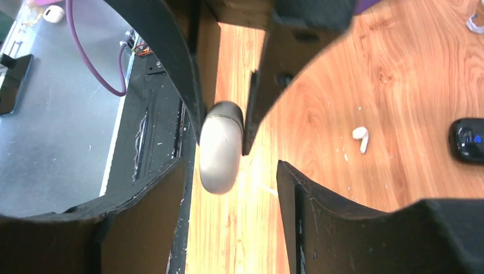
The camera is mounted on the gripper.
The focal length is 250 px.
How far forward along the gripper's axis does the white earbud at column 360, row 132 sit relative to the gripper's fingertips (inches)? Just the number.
4.6
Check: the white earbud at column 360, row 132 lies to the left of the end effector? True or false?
false
